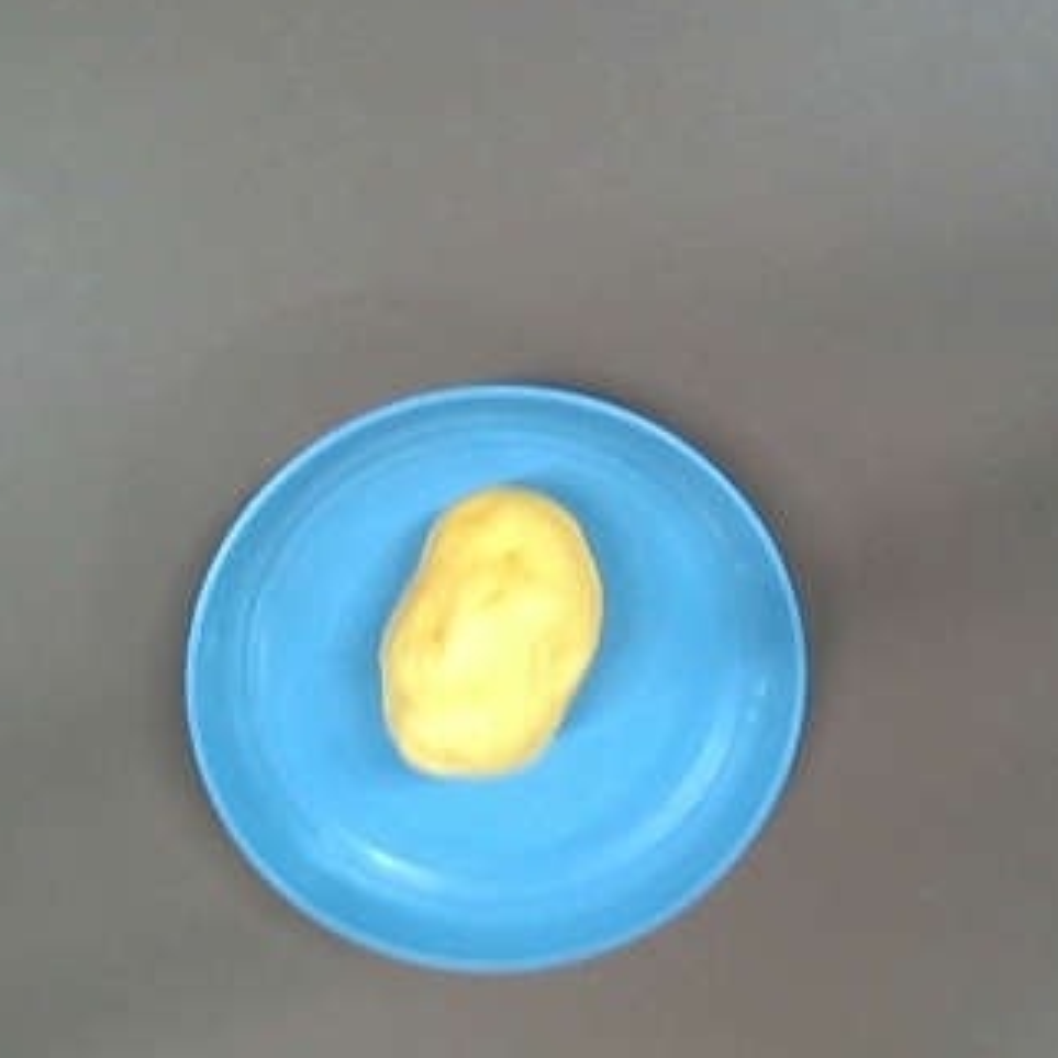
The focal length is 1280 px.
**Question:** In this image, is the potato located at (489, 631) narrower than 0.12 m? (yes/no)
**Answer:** yes

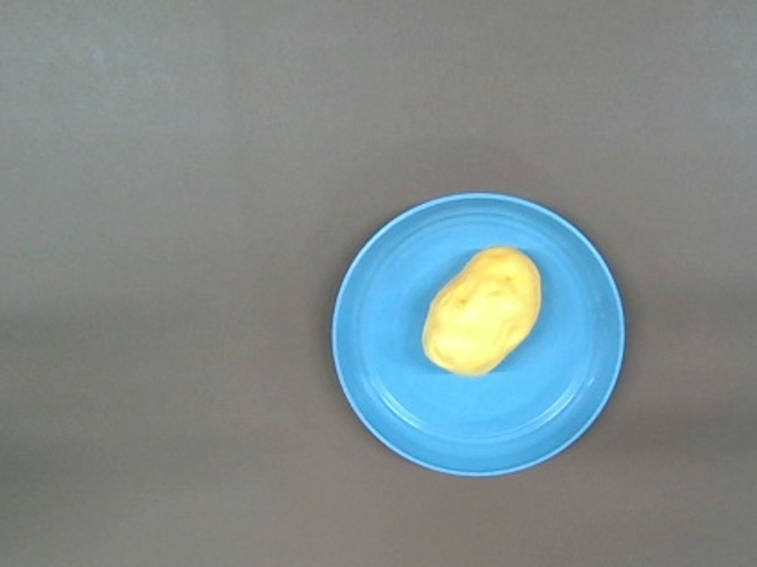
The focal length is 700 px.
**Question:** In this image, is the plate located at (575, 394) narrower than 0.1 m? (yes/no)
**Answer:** no

